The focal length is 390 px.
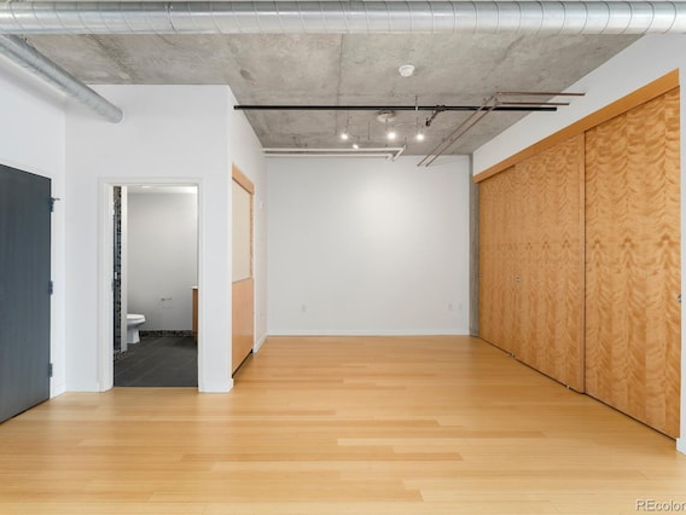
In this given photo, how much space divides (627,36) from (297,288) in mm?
5184

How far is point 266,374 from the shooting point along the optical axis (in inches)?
178

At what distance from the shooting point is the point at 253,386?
13.4 feet

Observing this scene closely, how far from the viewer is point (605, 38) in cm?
317

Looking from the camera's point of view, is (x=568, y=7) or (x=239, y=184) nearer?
(x=568, y=7)

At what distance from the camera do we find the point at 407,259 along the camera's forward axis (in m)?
6.85

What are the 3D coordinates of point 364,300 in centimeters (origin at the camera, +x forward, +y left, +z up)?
(679, -35, -74)

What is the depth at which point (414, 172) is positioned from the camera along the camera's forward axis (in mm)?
6854

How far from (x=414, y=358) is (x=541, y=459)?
2.65 m

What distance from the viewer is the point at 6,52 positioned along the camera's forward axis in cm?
260

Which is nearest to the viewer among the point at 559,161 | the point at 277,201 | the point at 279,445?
the point at 279,445

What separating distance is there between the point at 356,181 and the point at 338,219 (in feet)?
2.34

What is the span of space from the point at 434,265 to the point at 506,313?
5.08ft

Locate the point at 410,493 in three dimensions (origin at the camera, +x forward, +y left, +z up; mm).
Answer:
(2258, -379, -1346)

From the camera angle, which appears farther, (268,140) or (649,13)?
(268,140)

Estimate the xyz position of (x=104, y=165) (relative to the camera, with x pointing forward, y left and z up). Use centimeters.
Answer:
(388, 242, 94)

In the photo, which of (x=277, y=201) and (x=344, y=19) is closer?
(x=344, y=19)

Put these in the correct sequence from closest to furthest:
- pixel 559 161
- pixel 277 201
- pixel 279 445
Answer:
pixel 279 445
pixel 559 161
pixel 277 201

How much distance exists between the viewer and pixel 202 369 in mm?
3902

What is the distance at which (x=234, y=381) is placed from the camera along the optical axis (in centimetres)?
425

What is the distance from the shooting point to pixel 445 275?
6867mm

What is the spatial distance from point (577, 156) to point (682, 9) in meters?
1.75

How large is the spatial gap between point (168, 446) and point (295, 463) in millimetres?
948
